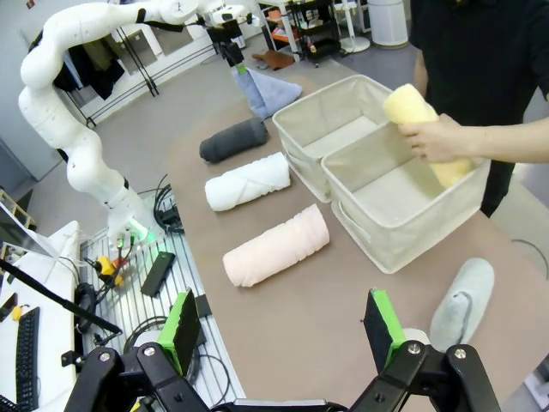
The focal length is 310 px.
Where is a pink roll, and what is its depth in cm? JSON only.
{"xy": [286, 244], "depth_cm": 59.1}
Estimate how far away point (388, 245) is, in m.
0.49
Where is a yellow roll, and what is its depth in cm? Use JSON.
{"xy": [405, 106], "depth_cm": 49.2}
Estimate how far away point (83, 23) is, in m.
0.56
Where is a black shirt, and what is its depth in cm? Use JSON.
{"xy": [485, 47], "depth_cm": 45.7}
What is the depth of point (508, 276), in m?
0.47
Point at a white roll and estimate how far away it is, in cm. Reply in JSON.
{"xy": [241, 184], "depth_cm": 73.3}
